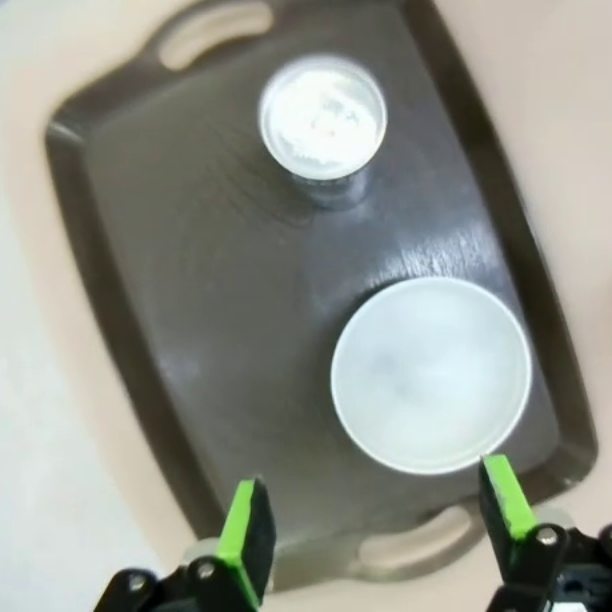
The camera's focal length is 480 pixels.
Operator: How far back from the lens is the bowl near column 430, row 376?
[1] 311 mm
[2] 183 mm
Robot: 1
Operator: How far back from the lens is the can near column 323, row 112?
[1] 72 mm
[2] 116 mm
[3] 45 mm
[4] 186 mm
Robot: 4
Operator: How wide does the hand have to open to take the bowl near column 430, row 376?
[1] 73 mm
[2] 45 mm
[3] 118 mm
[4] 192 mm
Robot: 3
